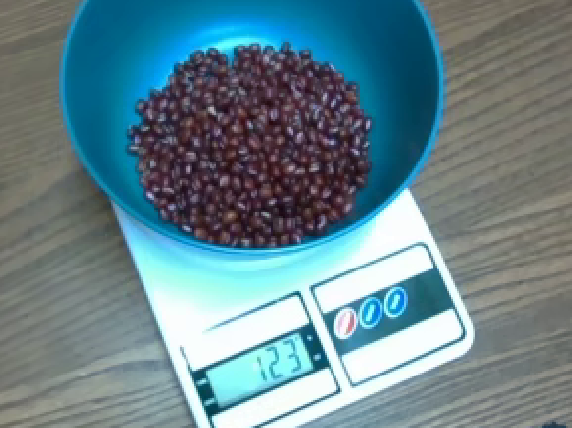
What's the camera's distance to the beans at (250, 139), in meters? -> 0.325 m
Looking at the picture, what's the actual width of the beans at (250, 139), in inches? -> 4.9 in
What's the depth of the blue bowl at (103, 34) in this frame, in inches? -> 11.9 in
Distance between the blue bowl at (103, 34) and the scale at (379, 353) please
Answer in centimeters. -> 20.9 cm
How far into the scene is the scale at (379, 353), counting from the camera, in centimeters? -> 33.2 cm
